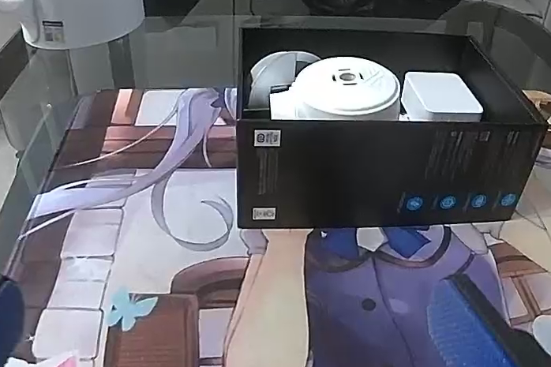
- Do you see a white square block anywhere?
- Yep
- Find the big anime-print mat. Give the pixel, then the depth in millimetres.
- [151, 323], 223 millimeters
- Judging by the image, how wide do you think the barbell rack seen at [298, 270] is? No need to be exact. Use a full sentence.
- I can't tell, because I don't see any barbell rack.
- Find a white round gadget. Give the pixel, then the depth in millimetres.
- [345, 90], 242 millimeters
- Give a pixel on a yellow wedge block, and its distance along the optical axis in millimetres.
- I can't tell, because I don't see any yellow wedge block.
